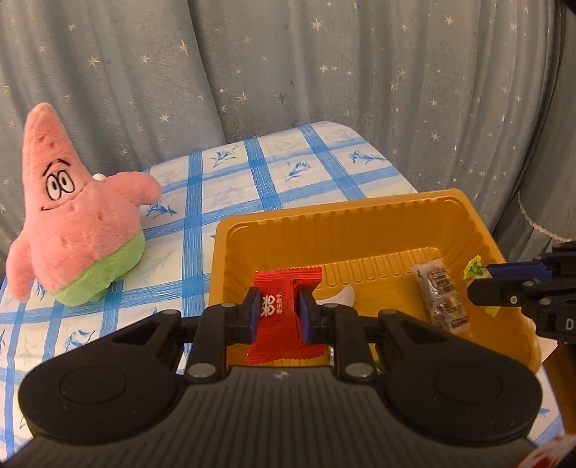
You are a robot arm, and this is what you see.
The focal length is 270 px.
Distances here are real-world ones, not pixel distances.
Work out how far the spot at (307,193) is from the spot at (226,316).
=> Roughly 31.3 centimetres
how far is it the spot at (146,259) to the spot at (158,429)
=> Roughly 34.0 centimetres
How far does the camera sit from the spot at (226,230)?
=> Roughly 25.9 centimetres
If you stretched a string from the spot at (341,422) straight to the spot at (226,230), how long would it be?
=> Roughly 22.9 centimetres
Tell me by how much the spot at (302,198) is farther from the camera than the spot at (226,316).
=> Roughly 29.1 centimetres
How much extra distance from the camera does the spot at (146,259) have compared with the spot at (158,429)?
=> Roughly 29.9 centimetres
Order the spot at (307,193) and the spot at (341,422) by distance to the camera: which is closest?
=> The spot at (341,422)
